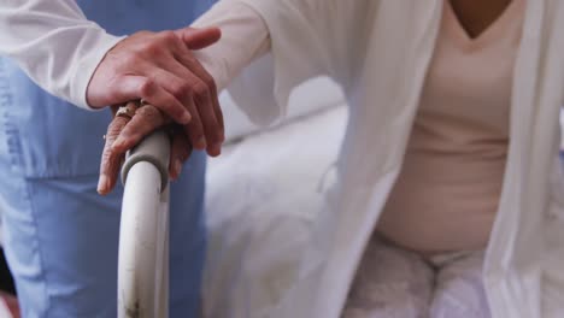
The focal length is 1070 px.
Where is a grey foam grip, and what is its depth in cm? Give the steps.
Position in the image: (151, 154)
Opposite edges: (122, 178), (169, 140)
Size in the image = √((169 − 122)² + (178 − 140)²) = 60 px
Physical size ≈ 4.5 cm
Distance = focal length × physical size ÷ size in the image = 1070 × 4.5 ÷ 60 = 80.2 cm
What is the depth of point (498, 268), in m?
1.13
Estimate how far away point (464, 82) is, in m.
1.11
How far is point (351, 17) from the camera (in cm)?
112.8
